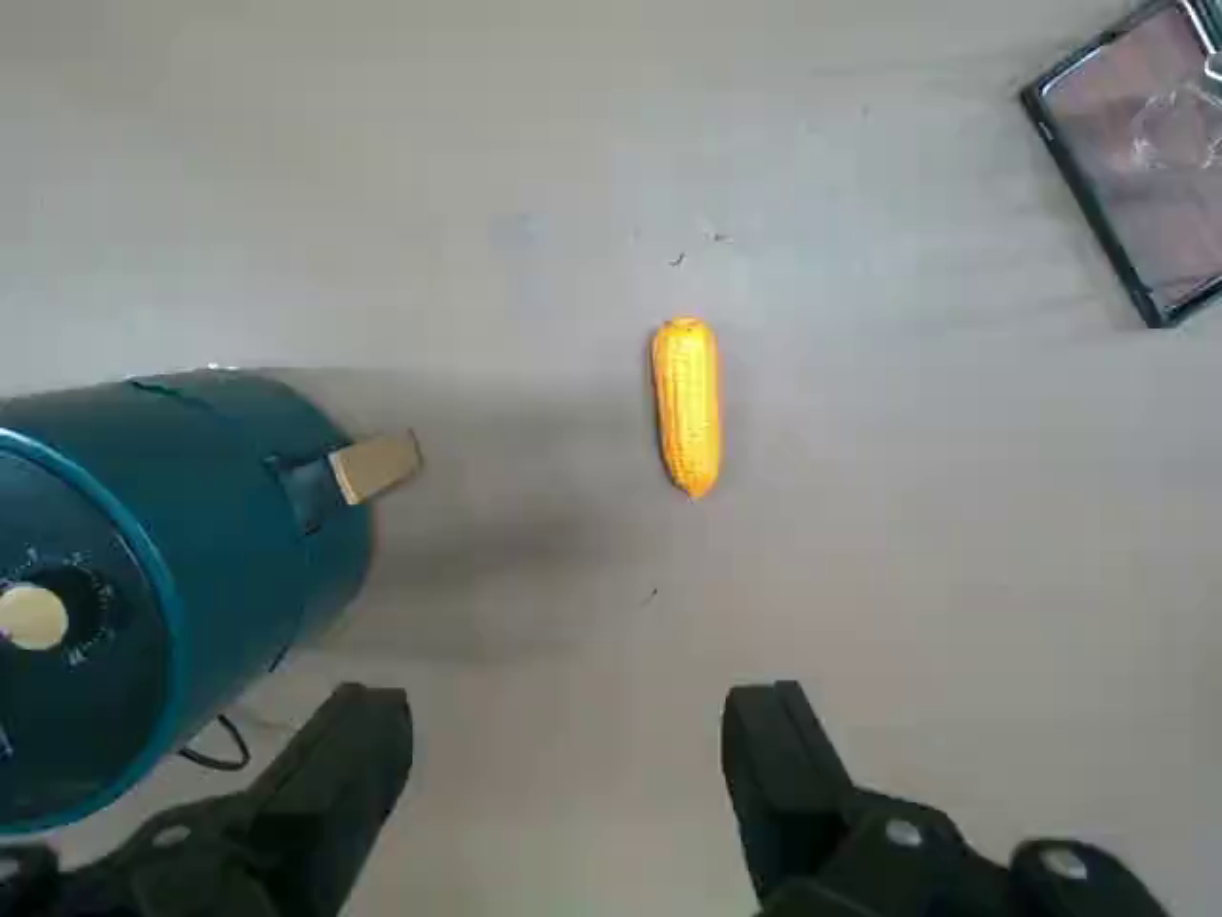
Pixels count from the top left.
### Need the farther of the tan-tipped handle at pixel column 371, row 463 and the green air fryer at pixel column 136, row 574 from the camera.
the tan-tipped handle

### Would you mind estimating how wide the corn at pixel column 686, row 404 is in centimetres? Round it.
5 cm

